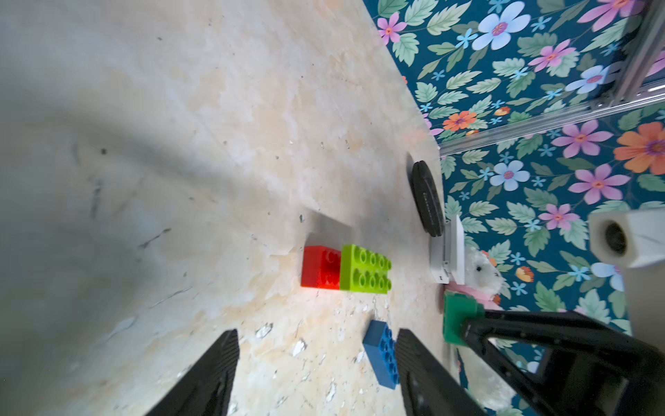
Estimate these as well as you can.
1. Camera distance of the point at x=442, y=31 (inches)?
That's 18.7 in.
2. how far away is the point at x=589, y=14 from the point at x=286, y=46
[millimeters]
About 630 mm.
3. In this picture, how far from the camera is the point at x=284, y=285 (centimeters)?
The point at x=284, y=285 sits about 17.8 cm away.
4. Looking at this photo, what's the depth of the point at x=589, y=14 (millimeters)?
Estimated at 449 mm.
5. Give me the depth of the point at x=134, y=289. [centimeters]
Looks like 10.8 cm.
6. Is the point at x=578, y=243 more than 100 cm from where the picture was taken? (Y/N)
N.
